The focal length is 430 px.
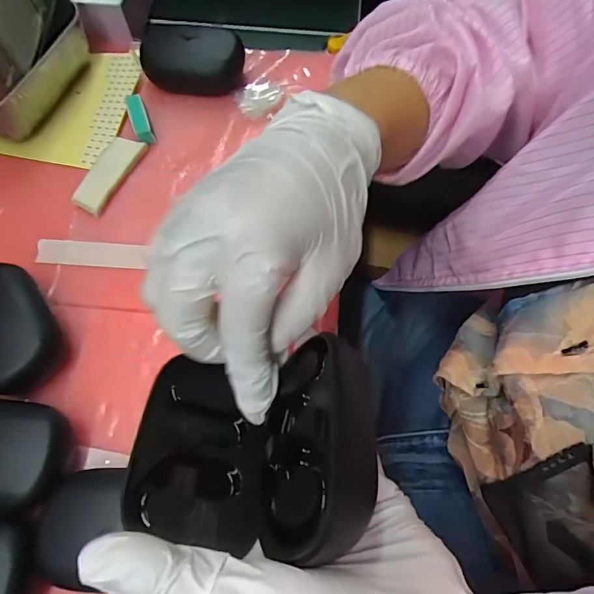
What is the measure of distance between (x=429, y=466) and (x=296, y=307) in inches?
7.68

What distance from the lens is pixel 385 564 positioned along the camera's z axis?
5.89 inches

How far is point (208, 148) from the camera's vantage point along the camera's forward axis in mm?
355

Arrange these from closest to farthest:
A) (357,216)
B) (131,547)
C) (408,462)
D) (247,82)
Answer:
1. (131,547)
2. (357,216)
3. (408,462)
4. (247,82)

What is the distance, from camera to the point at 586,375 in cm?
17.5

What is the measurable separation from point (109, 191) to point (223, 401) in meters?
0.210

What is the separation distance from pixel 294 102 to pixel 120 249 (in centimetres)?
17.9

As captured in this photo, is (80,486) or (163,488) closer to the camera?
(163,488)

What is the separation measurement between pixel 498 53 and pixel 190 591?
0.286 m

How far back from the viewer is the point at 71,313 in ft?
0.981

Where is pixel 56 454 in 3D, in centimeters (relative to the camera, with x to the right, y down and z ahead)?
(-13.8, 9.1, 24.7)

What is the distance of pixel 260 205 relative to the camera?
6.51 inches

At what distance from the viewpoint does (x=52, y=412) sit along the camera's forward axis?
0.251 metres

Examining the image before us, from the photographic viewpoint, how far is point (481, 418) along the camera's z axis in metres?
0.241

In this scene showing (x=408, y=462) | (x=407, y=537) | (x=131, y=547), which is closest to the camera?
(x=131, y=547)

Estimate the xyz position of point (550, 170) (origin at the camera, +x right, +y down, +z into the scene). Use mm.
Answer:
(131, -66, 223)

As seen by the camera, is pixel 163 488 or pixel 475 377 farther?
pixel 475 377

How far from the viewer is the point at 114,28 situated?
0.378 m

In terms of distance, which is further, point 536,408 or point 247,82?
point 247,82

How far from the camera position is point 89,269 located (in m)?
0.310

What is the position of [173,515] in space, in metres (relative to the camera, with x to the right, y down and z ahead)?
(-0.048, 0.084, 0.165)

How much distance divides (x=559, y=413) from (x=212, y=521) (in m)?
0.144

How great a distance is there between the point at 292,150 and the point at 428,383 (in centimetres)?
24.6
